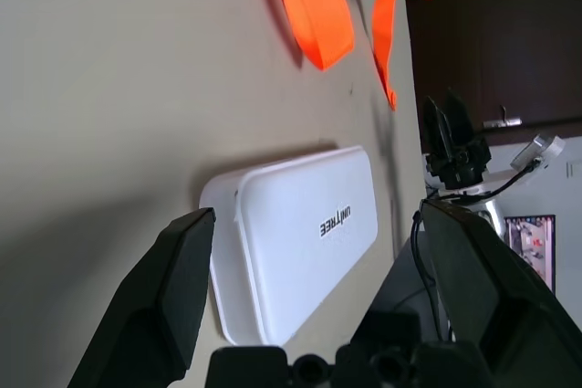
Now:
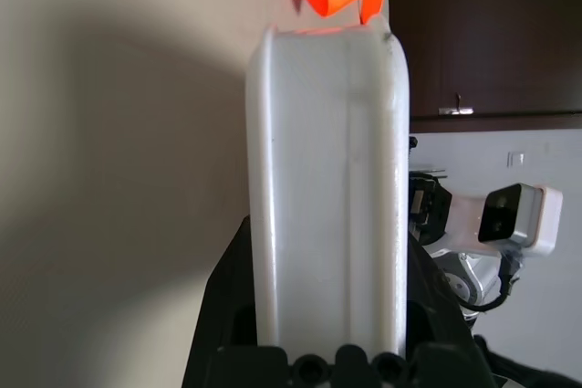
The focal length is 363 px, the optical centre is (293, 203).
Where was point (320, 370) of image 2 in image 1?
on the gripper
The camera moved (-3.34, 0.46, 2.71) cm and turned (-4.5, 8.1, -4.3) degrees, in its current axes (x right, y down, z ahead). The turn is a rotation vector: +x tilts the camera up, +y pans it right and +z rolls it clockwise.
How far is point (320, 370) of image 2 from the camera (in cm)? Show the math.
In image 1: it moves with the camera, so can't triangulate
Depth by eye ~ 6.3 cm
